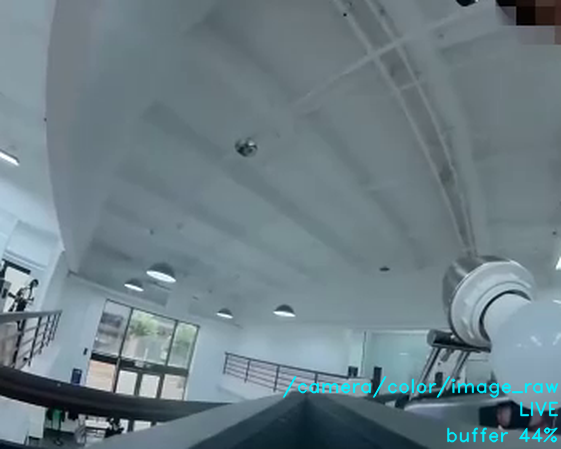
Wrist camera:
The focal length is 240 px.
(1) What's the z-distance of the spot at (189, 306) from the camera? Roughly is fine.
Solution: The spot at (189, 306) sits about 702 cm away.
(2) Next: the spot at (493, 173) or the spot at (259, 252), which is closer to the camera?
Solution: The spot at (493, 173), it seems.
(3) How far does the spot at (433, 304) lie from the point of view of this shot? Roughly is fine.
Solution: 456 cm or so.
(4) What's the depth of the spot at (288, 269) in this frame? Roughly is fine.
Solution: Depth: 652 cm.
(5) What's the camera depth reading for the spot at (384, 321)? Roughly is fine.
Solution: I'd estimate 508 cm.
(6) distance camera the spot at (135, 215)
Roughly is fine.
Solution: I'd estimate 522 cm.
